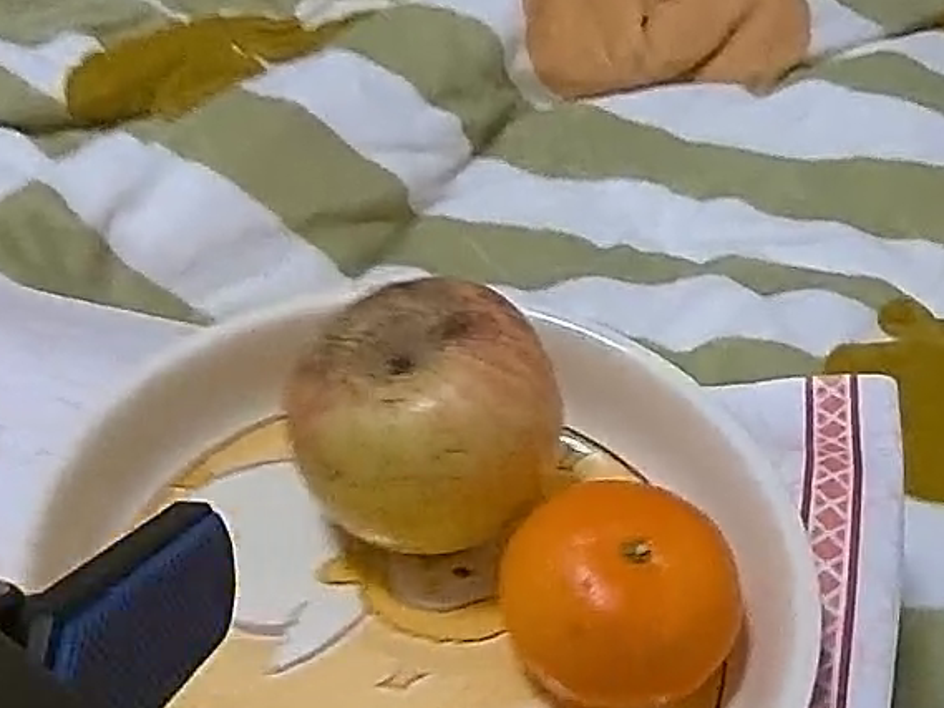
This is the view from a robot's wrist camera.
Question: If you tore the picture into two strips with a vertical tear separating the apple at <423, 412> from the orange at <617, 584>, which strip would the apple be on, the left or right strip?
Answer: left

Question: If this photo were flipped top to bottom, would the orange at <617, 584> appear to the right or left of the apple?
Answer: right

